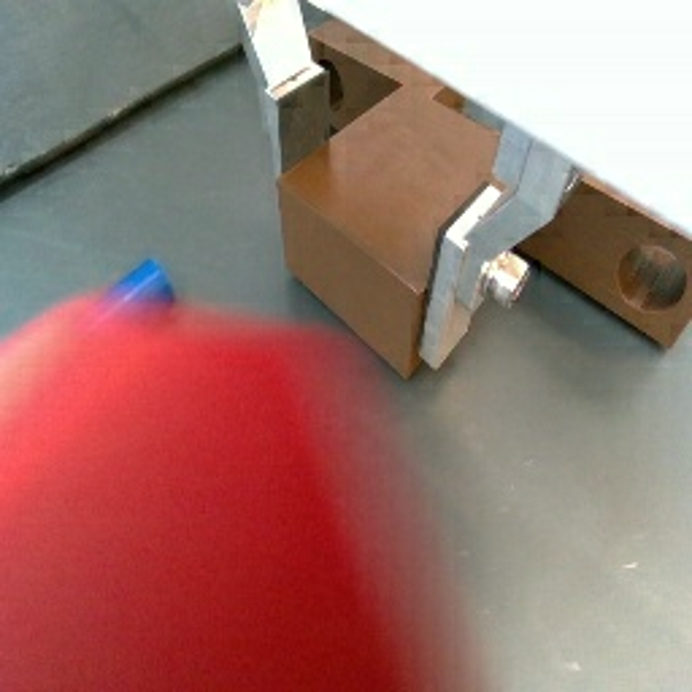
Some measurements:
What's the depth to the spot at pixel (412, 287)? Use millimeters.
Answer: About 124mm
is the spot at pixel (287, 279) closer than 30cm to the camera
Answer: Yep
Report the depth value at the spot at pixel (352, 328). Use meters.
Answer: About 0.146m
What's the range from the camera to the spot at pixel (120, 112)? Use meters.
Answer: About 0.219m
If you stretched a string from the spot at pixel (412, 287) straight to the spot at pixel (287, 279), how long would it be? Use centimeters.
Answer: About 5.9cm
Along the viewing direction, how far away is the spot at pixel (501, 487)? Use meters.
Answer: About 0.123m
